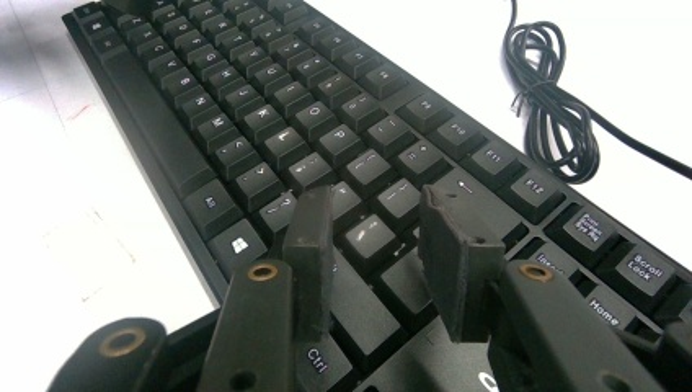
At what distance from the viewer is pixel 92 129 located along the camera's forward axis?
0.190 meters

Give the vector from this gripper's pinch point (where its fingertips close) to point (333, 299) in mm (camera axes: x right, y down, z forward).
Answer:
(-13, 27, 1)

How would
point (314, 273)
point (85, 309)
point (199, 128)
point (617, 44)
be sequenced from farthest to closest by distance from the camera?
point (617, 44) > point (199, 128) > point (85, 309) > point (314, 273)

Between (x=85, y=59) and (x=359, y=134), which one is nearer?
(x=359, y=134)

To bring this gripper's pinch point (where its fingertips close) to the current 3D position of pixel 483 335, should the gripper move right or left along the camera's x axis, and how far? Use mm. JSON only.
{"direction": "right", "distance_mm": 20}

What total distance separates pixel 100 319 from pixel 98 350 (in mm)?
98

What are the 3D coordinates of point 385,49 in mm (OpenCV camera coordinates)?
(25, -90, 220)

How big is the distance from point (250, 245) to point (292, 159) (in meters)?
0.041

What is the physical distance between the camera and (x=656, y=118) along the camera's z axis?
0.181m

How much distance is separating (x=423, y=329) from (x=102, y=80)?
206 mm

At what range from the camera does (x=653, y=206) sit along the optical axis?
15.1 cm

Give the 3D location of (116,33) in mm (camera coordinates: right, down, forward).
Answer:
(-136, -96, 210)

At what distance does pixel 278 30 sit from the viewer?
0.197 meters

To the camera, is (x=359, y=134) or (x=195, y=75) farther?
(x=195, y=75)

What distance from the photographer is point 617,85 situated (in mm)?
195

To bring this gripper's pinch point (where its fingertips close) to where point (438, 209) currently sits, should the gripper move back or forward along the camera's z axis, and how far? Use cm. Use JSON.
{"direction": "back", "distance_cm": 3.0}

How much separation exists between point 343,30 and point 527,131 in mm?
112

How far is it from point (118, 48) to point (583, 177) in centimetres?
24.5

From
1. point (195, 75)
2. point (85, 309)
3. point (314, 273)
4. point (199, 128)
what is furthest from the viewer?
point (195, 75)

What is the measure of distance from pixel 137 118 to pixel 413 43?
0.163 meters

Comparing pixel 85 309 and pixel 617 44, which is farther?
pixel 617 44

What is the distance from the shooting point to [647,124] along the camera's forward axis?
179 mm

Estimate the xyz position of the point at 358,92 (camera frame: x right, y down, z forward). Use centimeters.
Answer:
(0.6, -4.9, 16.9)

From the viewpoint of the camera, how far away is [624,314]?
0.105 m

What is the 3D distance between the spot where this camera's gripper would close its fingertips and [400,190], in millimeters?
26

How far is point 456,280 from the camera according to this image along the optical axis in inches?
2.84

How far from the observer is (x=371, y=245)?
12.2cm
